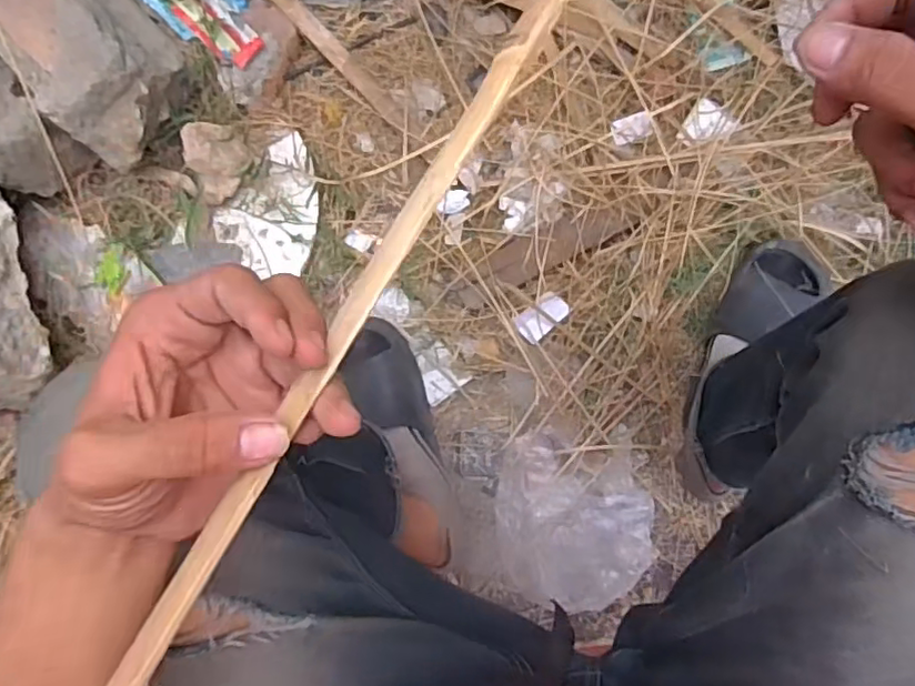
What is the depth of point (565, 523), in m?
0.767
